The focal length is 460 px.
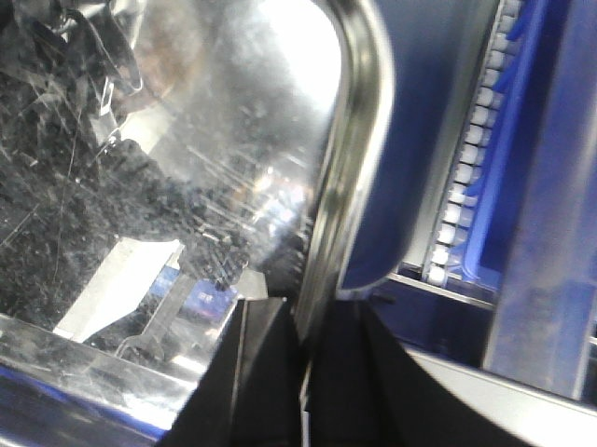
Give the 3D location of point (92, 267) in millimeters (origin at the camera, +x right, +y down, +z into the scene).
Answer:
(-74, 22, 169)

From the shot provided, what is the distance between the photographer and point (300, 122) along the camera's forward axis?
138mm

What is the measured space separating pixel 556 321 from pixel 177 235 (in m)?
0.169

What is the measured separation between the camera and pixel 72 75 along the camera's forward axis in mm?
158

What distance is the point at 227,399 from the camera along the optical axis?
78mm

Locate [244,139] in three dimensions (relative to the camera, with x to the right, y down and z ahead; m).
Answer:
(-0.016, -0.021, 0.142)

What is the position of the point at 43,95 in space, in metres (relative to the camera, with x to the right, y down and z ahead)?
(-0.088, -0.039, 0.161)

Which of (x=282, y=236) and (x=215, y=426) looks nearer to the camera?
(x=215, y=426)

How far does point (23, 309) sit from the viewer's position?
0.176 meters

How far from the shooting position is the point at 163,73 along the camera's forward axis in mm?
147

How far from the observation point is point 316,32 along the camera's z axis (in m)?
0.132

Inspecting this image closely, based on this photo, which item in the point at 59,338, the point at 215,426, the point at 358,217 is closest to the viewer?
the point at 215,426

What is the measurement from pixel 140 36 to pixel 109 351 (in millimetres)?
120

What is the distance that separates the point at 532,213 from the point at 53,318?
0.689 ft

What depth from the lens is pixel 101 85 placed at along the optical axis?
0.157 meters

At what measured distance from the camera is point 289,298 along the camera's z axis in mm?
134

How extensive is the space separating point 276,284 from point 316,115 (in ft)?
0.174

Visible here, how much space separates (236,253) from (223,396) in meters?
0.074

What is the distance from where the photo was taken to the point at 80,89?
159mm

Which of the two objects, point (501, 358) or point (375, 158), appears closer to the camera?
point (375, 158)

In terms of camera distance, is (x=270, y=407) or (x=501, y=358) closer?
(x=270, y=407)

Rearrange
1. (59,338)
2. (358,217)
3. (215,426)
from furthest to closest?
(59,338), (358,217), (215,426)
